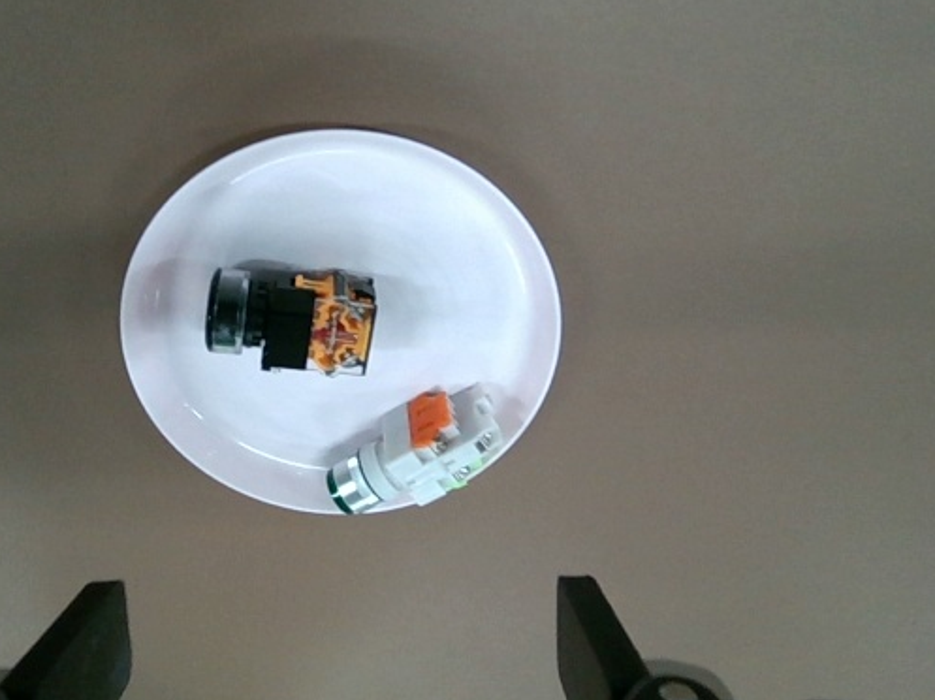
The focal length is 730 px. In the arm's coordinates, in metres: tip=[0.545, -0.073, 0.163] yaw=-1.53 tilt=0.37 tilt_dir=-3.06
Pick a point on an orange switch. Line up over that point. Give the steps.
Orange switch: at (290, 320)
Going straight down, the gripper lands at: (352, 308)
Gap right in the picture ≈ -0.025 m
Gap up in the picture ≈ -0.004 m
Picture right, in the arm's axes = (cos(yaw), sin(yaw)) = (cos(-1.53), sin(-1.53)) = (0.041, -0.999)
Picture up, in the arm's axes = (-sin(yaw), cos(yaw)) = (0.999, 0.041)
Move = gap right × picture right + gap up × picture up = -0.025 × (0.041, -0.999) + (-0.004) × (0.999, 0.041) = (-0.005, 0.025) m
Goal = tip + move = (0.545, -0.073) + (-0.005, 0.025) = (0.540, -0.048) m
Length of the move = √((-0.005)² + 0.025²) = 0.025 m
Lined up to begin with (within 0.02 m)? 0.025 ≥ 0.02, so no
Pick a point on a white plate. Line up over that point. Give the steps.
White plate: at (488, 268)
Going straight down, the gripper lands at: (352, 308)
Gap right in the picture ≈ 0.057 m
Gap up in the picture ≈ 0.006 m
Picture right, in the arm's axes = (cos(yaw), sin(yaw)) = (cos(-1.53), sin(-1.53)) = (0.041, -0.999)
Picture up, in the arm's axes = (-sin(yaw), cos(yaw)) = (0.999, 0.041)
Move = gap right × picture right + gap up × picture up = 0.057 × (0.041, -0.999) + 0.006 × (0.999, 0.041) = (0.008, -0.057) m
Goal = tip + move = (0.545, -0.073) + (0.008, -0.057) = (0.553, -0.130) m
Length of the move = √(0.008² + (-0.057)²) = 0.058 m
Lined up to begin with (within 0.02 m)? 0.058 ≥ 0.02, so no
